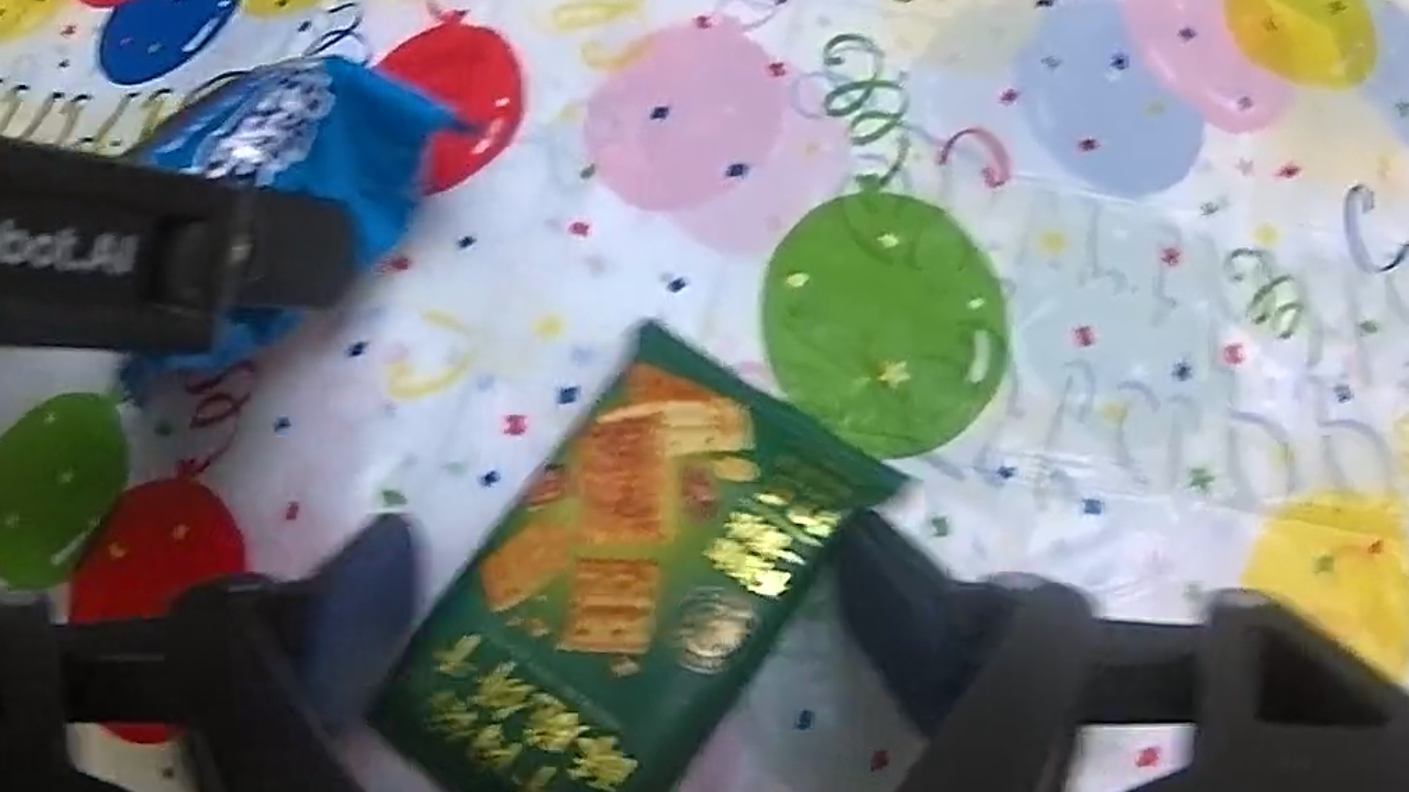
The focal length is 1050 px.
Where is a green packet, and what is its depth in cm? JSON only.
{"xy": [629, 594], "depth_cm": 15.7}
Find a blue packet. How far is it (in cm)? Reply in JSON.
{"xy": [319, 126], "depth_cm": 17.1}
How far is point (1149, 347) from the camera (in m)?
0.178
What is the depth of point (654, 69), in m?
0.219
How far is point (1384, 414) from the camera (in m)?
0.164
